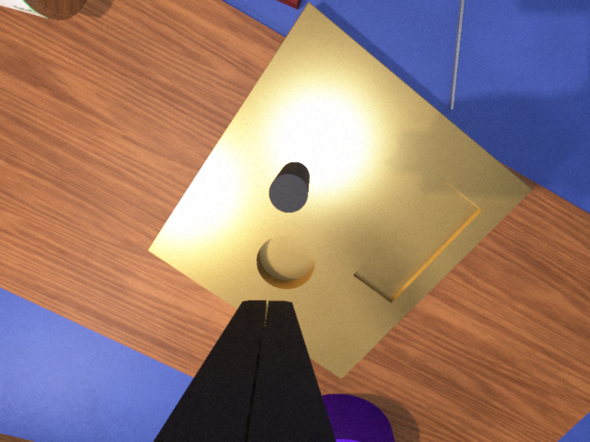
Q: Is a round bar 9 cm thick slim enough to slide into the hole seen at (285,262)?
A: no
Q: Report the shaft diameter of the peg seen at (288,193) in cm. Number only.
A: 2
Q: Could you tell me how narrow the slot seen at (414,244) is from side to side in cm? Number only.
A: 4
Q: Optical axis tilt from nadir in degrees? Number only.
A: 17
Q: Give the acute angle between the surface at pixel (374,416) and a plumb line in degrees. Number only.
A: 0
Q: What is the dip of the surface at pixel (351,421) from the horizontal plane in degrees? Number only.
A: 90
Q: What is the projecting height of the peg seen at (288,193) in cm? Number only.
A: 6
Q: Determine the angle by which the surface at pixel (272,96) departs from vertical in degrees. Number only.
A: 90
